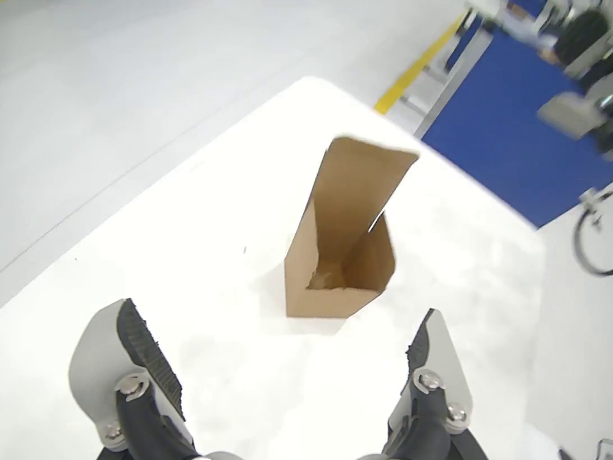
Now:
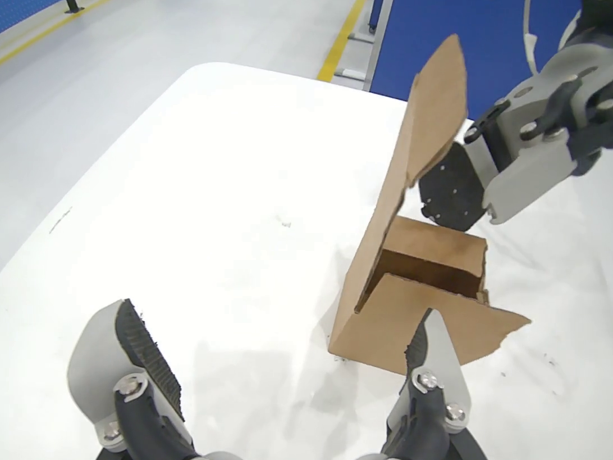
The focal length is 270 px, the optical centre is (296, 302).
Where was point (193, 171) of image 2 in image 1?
[293, 165]
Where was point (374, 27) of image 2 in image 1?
[450, 68]
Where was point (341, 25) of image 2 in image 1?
[420, 53]
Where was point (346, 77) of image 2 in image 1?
[409, 106]
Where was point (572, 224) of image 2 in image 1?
[531, 290]
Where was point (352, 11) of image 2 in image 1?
[434, 44]
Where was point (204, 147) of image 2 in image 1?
[303, 150]
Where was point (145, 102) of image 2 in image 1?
[223, 62]
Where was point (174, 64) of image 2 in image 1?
[259, 35]
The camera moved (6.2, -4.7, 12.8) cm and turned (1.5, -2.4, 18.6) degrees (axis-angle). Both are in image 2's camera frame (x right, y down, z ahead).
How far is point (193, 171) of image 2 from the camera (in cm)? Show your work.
In image 1: (293, 165)
Lens distortion: small
With the camera's turn undone = (293, 165) rotated by (-1.5, 2.4, -18.6) degrees = (262, 180)
Parallax in x = 262 - 193 = 69 px
Pixels from centre = 262 - 296 = -34 px
Depth = (focal length * move right - pixels from centre * move ahead) / parallax = (270 * 6.2 - (-34) * 12.8) / 69 = (1674 - (-435.2)) / 69 = 2109.2 / 69 = 30.6 cm
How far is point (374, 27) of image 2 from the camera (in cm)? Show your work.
In image 1: (450, 68)
Lens distortion: too large to triangulate
Depth: about 212.9 cm
